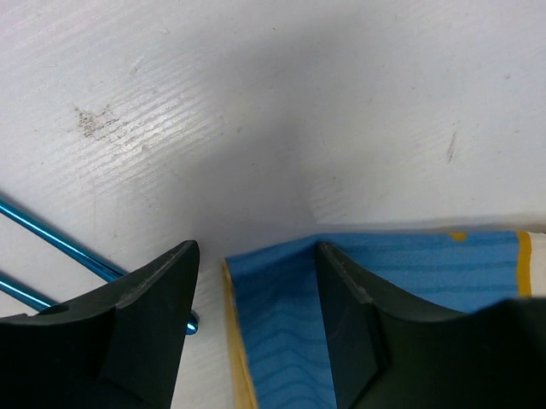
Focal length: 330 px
Prompt: The spot at pixel (114, 348) and the spot at pixel (138, 201): how much farther off is the second one? (Unit: millimeters) Format: JSON
Response: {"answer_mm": 71}

Prompt: From the camera, how far is the spot at pixel (363, 140)? (Unit: millimeters) Format: JSON
Response: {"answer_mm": 144}

Prompt: Please report the distance between the lens and the spot at pixel (241, 70). (Unit: millimeters) Format: JSON
Response: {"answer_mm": 131}

Prompt: Estimate how far from the lens the spot at pixel (258, 236) is. (Unit: millimeters) Format: JSON
Response: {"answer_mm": 152}

Prompt: What's the distance to the spot at pixel (487, 239) from the camera position? (Unit: millimeters) Format: JSON
Response: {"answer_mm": 160}

